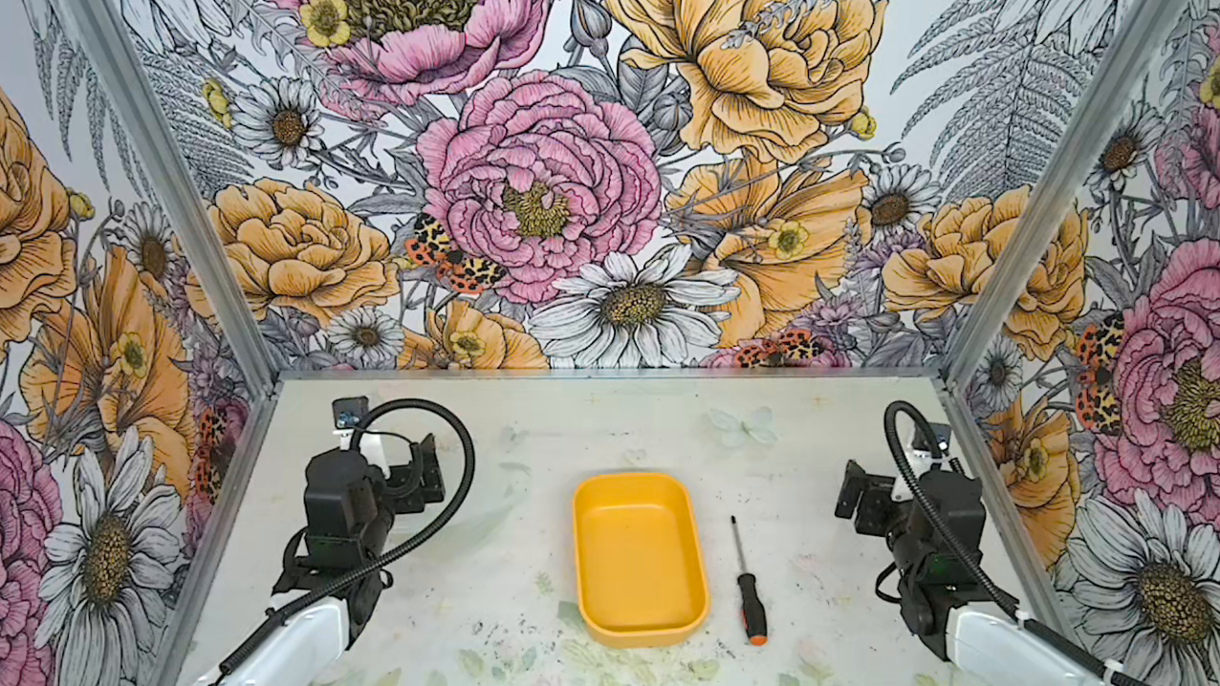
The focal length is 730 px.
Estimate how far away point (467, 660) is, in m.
0.916
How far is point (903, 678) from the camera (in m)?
0.906
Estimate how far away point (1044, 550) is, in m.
1.058
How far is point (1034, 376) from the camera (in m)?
1.079
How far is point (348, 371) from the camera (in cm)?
127.9
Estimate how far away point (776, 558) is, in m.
1.016
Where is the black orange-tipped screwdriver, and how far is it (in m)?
(755, 624), 0.924 m
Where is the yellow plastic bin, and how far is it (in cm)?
(642, 579), 97.8 cm
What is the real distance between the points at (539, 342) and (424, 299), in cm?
20.3
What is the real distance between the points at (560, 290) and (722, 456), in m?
0.364
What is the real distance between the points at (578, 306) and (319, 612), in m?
0.708
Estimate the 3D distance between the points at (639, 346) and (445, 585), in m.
0.528
